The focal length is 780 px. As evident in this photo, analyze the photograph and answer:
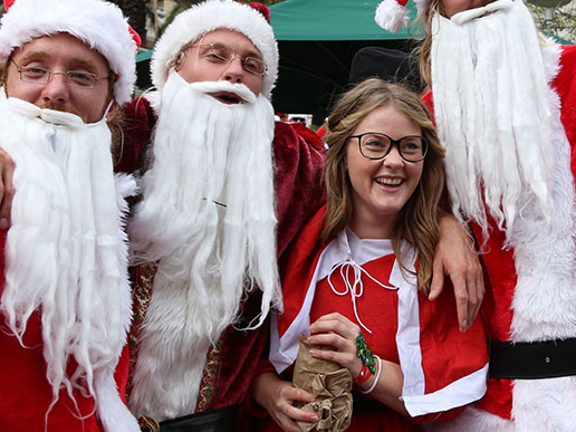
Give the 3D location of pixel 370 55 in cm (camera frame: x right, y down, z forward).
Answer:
(39, -77, 372)

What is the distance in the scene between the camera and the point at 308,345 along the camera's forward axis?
2.27m

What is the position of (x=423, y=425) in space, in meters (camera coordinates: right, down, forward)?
(0.44, 0.68, 2.57)

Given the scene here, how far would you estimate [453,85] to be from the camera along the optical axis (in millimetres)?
2473

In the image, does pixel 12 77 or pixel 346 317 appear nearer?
pixel 12 77

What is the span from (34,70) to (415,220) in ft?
4.09

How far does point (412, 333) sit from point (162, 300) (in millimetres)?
768

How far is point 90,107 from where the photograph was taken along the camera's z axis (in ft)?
6.65

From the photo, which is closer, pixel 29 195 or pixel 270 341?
pixel 29 195

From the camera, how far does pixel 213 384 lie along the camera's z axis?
96.1 inches

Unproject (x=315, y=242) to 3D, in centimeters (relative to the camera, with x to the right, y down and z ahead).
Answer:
(9, 9, 257)

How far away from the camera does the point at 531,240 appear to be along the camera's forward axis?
2.37 metres

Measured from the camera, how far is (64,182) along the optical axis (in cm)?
182

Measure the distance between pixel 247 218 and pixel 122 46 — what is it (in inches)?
24.9

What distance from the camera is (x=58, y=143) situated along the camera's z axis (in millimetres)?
1872

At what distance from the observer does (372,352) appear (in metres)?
2.41

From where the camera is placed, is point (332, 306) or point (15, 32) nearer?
point (15, 32)

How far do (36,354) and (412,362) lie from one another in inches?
43.9

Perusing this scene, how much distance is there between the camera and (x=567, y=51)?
2.50 metres

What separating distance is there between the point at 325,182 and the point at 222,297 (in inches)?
23.3

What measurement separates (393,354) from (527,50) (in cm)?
102
